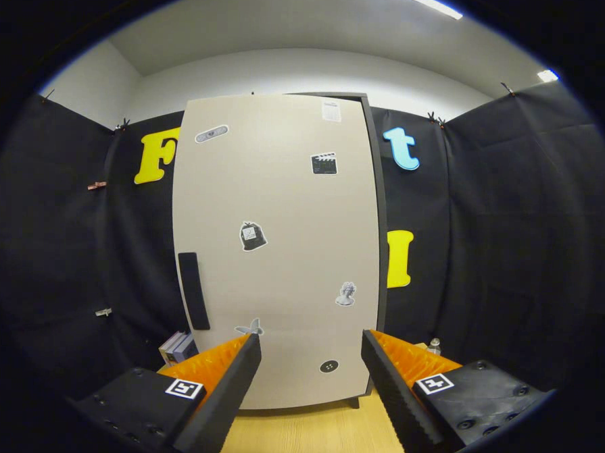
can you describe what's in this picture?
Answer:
a gripper with orange and black fingers faces a tall beige cabinet door with stickers on it, with black curtains and colourful letters on either side.
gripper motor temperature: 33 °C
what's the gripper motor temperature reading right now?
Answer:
the gripper motor is reading 33 °c.
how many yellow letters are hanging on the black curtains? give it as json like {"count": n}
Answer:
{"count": 2}
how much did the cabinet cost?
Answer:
can't tell from the photo
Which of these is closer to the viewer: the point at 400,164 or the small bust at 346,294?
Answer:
small bust at 346,294
